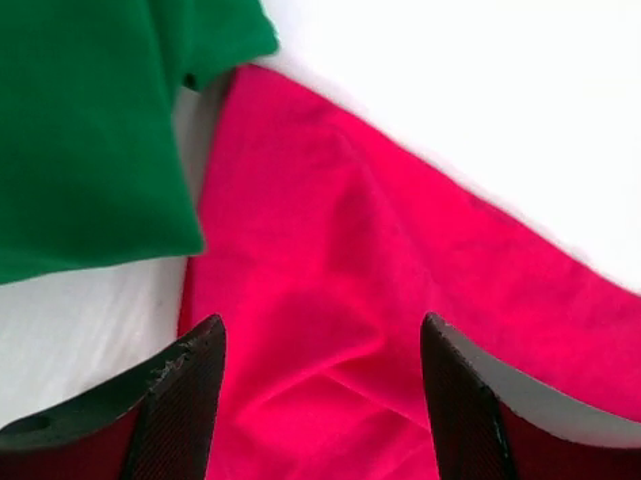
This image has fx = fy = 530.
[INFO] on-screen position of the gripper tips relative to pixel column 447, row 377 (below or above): above
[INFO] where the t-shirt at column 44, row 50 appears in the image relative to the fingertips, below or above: above
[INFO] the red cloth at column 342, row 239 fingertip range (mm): 83
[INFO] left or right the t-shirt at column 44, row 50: left
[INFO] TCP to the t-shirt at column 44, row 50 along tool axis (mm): 28
